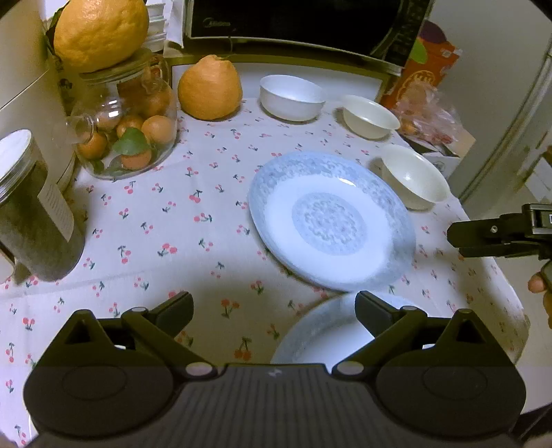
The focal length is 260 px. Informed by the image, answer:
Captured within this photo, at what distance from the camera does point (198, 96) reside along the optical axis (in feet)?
0.987

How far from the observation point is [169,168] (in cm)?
26.4

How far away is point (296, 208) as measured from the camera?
0.260 metres

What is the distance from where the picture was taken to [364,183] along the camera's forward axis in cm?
29.2

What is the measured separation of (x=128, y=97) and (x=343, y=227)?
0.269 metres

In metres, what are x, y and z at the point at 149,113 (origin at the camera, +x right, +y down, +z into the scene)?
(-0.147, -0.143, 0.253)

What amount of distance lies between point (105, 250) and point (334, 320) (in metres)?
0.206

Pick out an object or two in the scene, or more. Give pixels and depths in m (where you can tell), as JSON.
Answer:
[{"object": "microwave", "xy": [293, 17], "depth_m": 0.282}, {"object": "white bowl", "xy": [292, 96]}, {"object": "dark lidded jar", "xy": [31, 214]}, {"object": "larger cream bowl", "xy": [414, 179], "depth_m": 0.339}, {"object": "big citrus", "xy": [100, 31]}, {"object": "small cream bowl", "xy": [369, 115], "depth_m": 0.427}]

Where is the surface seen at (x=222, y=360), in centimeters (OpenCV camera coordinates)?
(-3.8, 9.2, 16.6)

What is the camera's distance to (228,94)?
12.22 inches

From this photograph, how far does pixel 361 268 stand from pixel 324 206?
0.259ft

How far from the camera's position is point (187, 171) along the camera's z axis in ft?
0.875

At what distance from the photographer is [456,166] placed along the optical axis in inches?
27.73

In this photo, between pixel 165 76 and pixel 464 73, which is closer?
pixel 165 76

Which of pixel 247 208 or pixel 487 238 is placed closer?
pixel 487 238

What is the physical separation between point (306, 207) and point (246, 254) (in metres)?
0.084

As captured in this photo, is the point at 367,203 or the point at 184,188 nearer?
the point at 184,188

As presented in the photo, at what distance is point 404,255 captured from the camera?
22.7 centimetres
